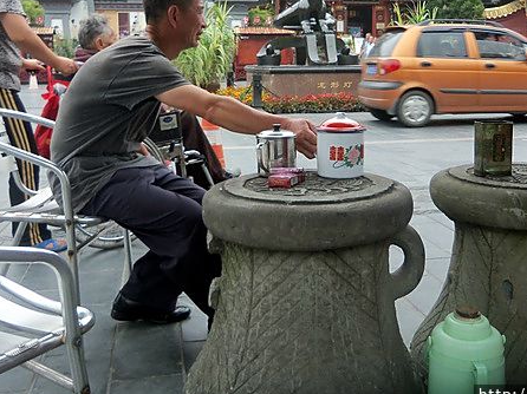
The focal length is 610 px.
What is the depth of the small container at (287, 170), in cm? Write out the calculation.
Edges: (271, 168), (305, 178)
Physical span ≈ 8.2 cm
Apparent span = √((305 − 271)² + (178 − 168)²) = 35 px
Depth = focal length × physical span ÷ apparent span = 610 × 8.2 ÷ 35 = 142.9 cm
